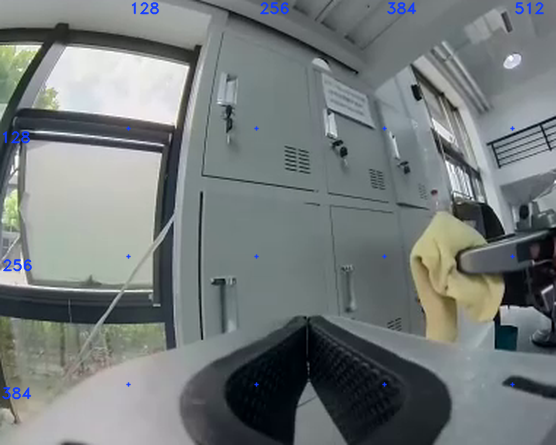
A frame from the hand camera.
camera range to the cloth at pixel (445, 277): 0.189 m
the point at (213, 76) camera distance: 0.440 m
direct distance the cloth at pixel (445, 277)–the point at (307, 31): 1.702 m
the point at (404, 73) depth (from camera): 2.143 m
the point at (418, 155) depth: 0.804 m
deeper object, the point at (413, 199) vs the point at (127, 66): the point at (127, 66)
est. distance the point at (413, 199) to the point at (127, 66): 1.757 m
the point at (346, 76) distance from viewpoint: 1.481 m
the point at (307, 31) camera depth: 1.200 m
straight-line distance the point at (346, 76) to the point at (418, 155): 1.105 m
